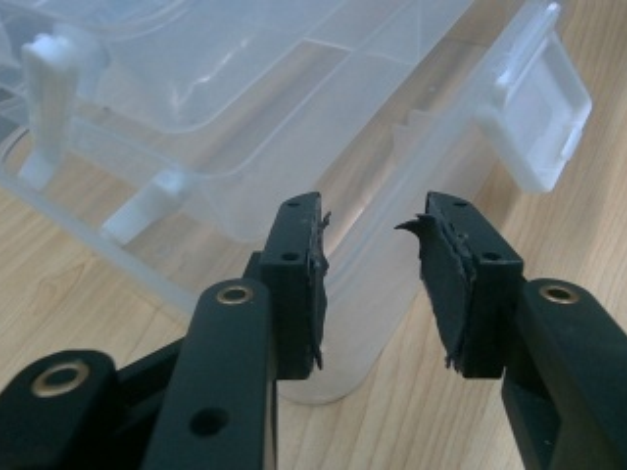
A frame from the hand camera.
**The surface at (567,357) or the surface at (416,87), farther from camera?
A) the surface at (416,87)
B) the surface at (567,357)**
A

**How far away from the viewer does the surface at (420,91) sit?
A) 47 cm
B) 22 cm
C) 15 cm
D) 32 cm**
D

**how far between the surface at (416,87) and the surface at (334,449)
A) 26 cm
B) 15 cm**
A

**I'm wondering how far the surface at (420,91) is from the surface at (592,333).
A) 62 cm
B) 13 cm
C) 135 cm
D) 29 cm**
D

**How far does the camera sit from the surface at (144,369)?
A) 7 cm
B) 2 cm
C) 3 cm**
A

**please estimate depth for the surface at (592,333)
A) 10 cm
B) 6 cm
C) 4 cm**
B

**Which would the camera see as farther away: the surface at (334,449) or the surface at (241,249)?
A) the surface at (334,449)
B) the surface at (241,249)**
B

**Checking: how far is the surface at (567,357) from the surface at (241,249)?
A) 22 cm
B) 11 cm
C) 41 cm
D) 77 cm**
A

